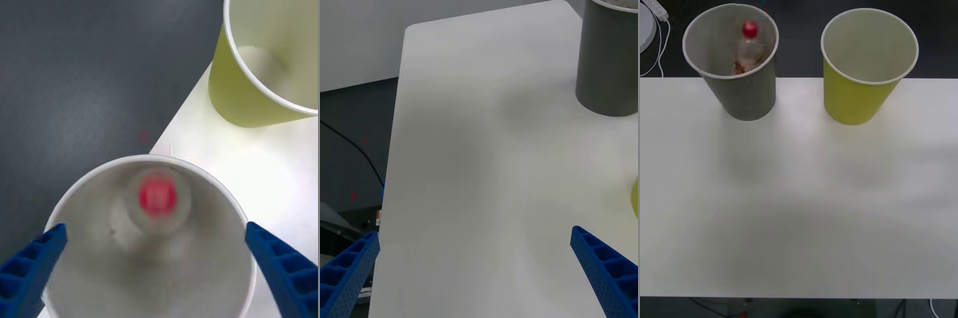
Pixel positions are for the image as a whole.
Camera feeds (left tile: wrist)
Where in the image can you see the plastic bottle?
[158, 196]

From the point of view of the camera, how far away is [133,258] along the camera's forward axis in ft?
1.36

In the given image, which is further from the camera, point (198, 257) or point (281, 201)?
point (281, 201)

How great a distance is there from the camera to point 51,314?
241 millimetres

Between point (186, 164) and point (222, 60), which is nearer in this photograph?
point (186, 164)

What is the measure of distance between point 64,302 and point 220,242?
0.623 feet

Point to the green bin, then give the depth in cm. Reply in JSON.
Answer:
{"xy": [244, 102], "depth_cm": 32.4}

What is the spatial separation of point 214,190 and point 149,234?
0.725ft

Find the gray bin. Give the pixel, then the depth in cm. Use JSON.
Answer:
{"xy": [85, 288], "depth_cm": 30.2}

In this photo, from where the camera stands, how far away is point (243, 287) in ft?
0.84

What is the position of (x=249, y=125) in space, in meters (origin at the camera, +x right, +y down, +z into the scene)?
(0.153, -0.057, 0.441)

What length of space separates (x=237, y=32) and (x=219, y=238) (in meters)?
0.33

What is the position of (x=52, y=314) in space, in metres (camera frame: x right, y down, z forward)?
(-0.099, 0.145, 0.241)

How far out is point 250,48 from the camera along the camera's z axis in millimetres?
495

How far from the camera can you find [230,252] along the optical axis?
29.9 centimetres

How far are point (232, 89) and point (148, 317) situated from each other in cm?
29.6

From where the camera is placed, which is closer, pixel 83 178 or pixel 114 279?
pixel 83 178

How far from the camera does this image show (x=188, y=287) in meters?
0.35

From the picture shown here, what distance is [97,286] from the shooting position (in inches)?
12.69

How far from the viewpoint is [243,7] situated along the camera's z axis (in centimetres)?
34.8
